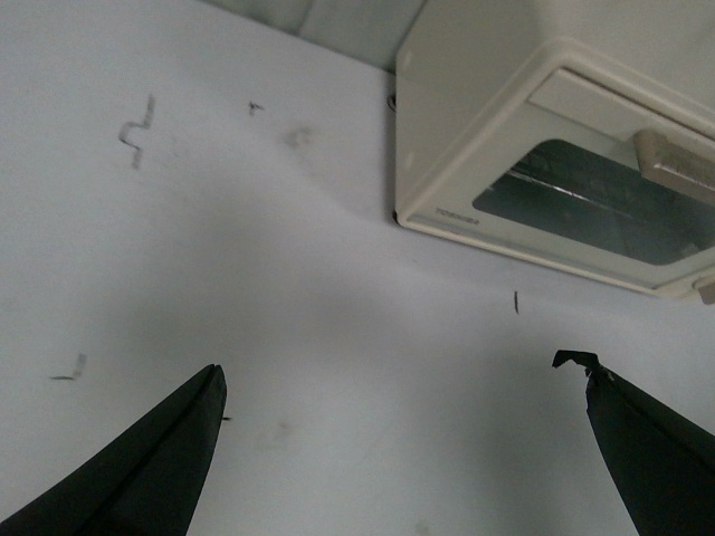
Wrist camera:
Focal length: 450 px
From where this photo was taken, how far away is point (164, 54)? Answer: About 0.372 meters
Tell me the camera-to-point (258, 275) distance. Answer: About 0.322 meters
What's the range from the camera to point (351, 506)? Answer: About 0.275 meters
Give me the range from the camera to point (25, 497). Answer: About 0.215 meters
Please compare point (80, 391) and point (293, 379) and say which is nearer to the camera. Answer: Point (80, 391)
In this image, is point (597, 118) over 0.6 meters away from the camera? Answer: No
